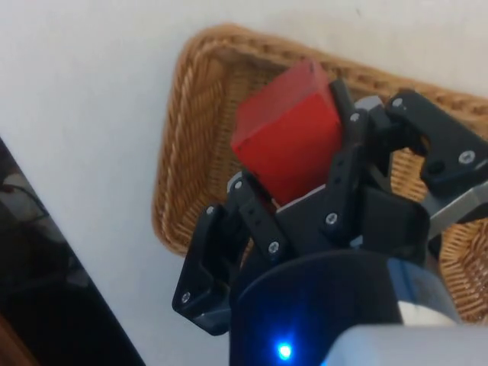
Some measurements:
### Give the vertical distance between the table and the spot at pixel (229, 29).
5.9 centimeters

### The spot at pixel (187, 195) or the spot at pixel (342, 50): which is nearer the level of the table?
the spot at pixel (342, 50)

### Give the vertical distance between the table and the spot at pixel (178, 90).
6.7 centimeters

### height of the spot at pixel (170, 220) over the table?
6.3 centimeters

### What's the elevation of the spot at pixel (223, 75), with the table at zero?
2.1 centimeters

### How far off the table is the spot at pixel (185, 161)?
5.2 centimeters

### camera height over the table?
35.2 centimeters

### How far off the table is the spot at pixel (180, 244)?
6.8 centimeters

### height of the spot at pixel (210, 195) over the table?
1.8 centimeters

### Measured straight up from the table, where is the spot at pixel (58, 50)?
0.0 centimeters

